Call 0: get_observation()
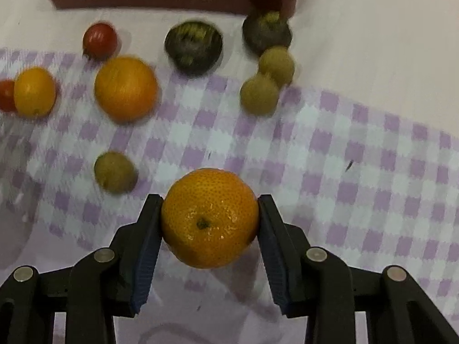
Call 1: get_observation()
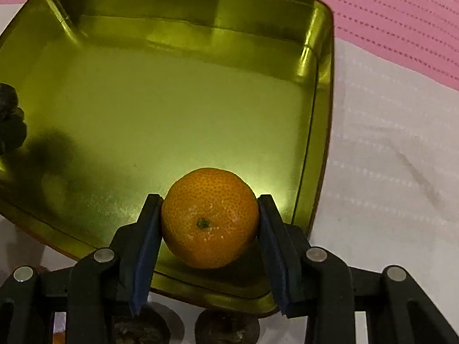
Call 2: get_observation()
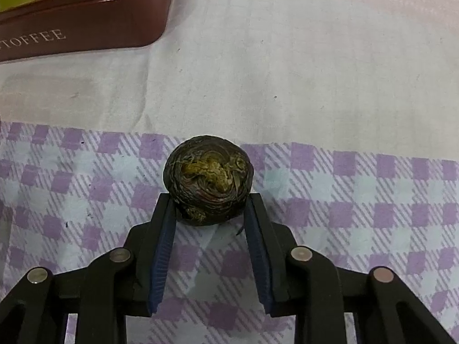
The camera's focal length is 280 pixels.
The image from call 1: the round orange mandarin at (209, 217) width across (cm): 3.7
